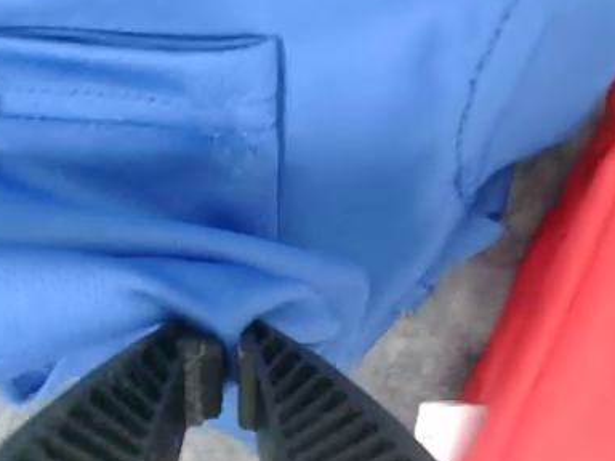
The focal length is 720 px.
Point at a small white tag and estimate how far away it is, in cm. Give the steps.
Position in the image: (446, 423)
Edge pixels: (418, 413), (471, 440)
Size in pixels = √((471 − 418)² + (440 − 413)²) = 59 px
True size ≈ 1.3 cm
Distance from the camera = focal length × true size / size in pixels = 720 × 1.3 / 59 = 15.9 cm
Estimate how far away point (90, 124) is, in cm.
14.1
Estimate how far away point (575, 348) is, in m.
0.149
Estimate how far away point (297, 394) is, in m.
0.107
